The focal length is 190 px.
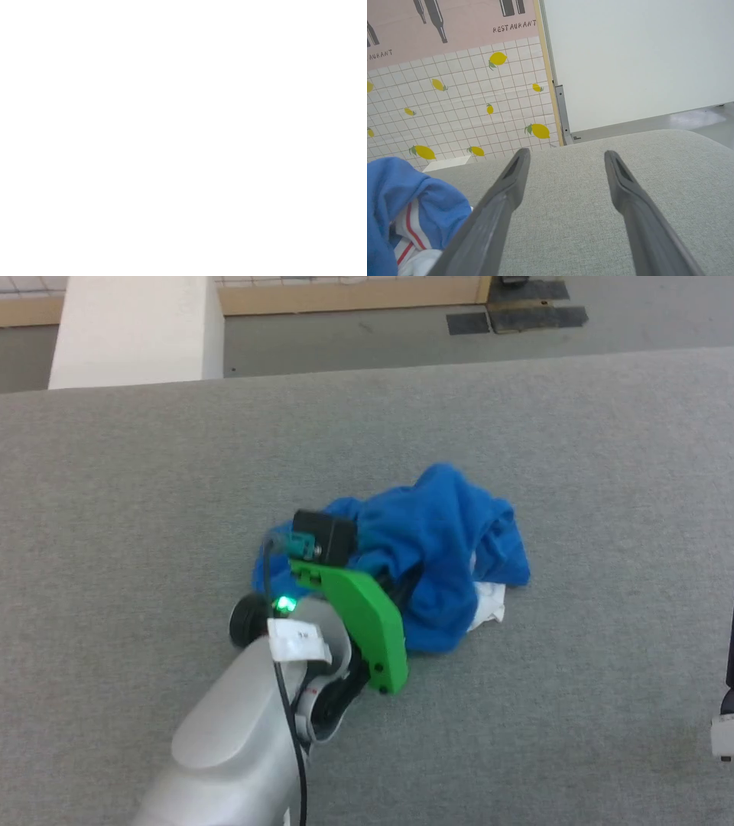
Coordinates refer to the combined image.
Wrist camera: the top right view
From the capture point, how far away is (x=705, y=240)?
18.3 cm

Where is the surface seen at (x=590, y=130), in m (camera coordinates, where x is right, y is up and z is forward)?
(0.245, 0.047, 1.146)

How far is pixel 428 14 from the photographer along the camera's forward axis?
70.8cm

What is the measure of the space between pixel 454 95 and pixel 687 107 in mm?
1281

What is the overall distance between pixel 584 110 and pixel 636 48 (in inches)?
16.24

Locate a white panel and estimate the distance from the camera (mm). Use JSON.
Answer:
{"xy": [648, 57], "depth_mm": 963}

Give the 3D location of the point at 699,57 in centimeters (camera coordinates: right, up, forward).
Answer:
(81.8, 43.9, 96.8)

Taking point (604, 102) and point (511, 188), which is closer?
point (511, 188)

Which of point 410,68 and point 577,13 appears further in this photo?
point 577,13

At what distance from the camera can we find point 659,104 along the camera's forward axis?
1.077 m

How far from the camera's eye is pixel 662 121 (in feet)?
3.836

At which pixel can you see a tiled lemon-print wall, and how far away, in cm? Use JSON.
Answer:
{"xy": [442, 111], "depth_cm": 87.1}

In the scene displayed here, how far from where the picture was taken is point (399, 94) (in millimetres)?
831

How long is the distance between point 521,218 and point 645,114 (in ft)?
3.516

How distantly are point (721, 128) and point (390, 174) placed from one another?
1377 mm

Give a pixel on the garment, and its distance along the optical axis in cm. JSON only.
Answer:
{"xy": [372, 199], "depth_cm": 18.6}

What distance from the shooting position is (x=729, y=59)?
3.202ft

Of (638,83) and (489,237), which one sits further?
(638,83)

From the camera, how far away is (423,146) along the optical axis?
943mm

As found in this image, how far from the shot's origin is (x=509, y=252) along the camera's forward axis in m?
0.212
